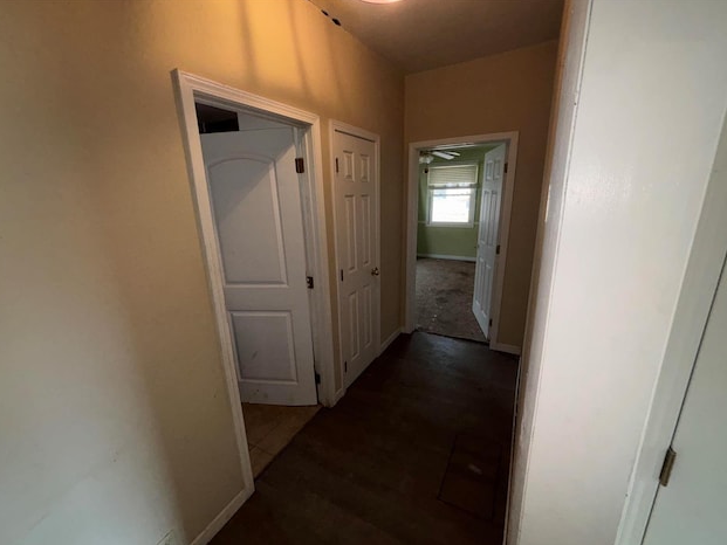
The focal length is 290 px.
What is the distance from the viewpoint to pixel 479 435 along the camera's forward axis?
6.24 ft

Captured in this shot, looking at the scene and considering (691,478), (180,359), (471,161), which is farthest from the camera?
(471,161)

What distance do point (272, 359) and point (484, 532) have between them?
1.55m

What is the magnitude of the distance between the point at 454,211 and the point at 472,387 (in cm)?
540

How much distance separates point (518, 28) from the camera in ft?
6.54

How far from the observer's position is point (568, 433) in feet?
1.98

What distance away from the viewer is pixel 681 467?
1.66ft

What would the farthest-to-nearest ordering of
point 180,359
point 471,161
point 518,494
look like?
1. point 471,161
2. point 180,359
3. point 518,494

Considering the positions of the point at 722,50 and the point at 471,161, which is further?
the point at 471,161

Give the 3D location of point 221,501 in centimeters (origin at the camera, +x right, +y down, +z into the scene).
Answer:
(-68, 109, 139)

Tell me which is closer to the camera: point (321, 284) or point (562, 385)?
point (562, 385)

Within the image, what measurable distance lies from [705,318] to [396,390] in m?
2.11

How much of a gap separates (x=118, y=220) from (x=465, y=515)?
75.9 inches

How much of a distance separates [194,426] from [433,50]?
9.29 feet

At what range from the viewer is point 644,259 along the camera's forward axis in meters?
0.48

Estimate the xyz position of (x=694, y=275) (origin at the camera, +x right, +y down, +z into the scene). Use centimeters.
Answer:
(51, 0, 46)

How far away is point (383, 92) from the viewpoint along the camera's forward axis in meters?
2.42

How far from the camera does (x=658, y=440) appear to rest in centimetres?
53

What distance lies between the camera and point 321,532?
4.47 ft

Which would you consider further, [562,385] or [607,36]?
[562,385]

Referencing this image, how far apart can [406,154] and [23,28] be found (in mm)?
2556

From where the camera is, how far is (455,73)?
2531 millimetres

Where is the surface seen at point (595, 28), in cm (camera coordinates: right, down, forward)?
(35, -37, 45)
